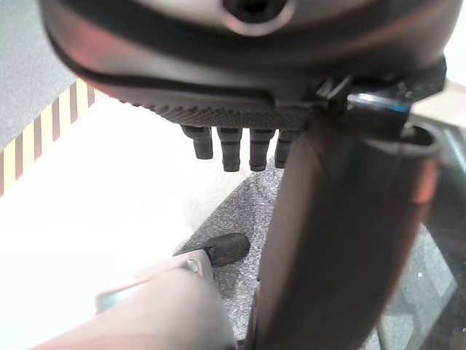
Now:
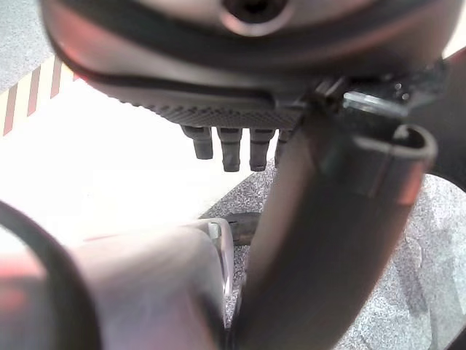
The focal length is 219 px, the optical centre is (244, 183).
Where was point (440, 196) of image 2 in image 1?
hidden
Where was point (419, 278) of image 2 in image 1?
hidden
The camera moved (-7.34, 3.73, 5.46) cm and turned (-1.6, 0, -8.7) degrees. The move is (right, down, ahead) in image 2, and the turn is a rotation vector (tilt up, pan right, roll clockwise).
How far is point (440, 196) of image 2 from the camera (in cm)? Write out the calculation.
In image 1: hidden, so can't triangulate
Estimated depth ≈ 56.0 cm
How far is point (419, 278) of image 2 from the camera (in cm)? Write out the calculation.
In image 1: hidden, so can't triangulate
Estimated depth ≈ 53.7 cm
